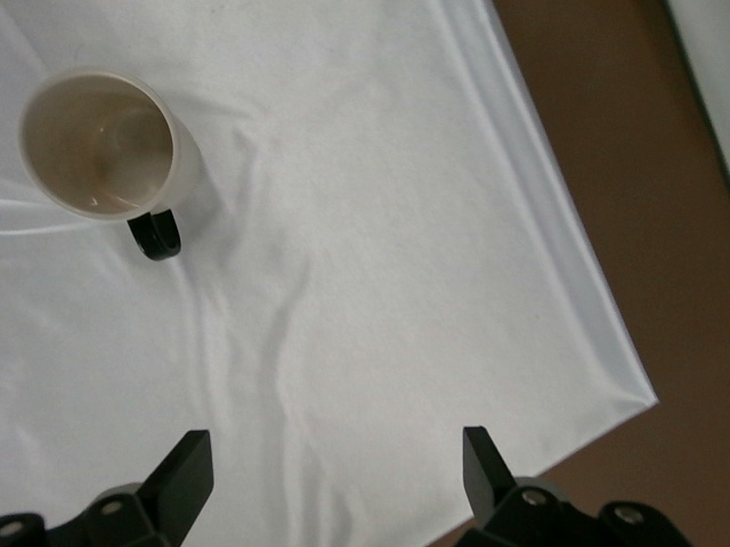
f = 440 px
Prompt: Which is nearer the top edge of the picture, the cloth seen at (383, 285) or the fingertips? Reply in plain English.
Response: The cloth seen at (383, 285) is closer to the top edge than the fingertips.

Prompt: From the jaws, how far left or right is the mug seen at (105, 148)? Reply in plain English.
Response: The side offset from the fingertips to the mug seen at (105, 148) works out to 19 centimetres to the left.

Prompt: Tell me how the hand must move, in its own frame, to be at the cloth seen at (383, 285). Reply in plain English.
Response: Measured from the fingertips in the gripper frame, the cloth seen at (383, 285) lies 3 centimetres to the right, 2 centimetres up and 24 centimetres forward.

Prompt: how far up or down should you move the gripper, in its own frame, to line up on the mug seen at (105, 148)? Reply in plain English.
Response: On the wrist cam picture, the mug seen at (105, 148) is away from where the fingers aim, vertically, by 14 centimetres up.

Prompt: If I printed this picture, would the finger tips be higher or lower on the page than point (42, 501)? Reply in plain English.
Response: In the picture, the finger tips appear higher than point (42, 501).

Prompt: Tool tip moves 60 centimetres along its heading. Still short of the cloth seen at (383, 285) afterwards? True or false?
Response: false

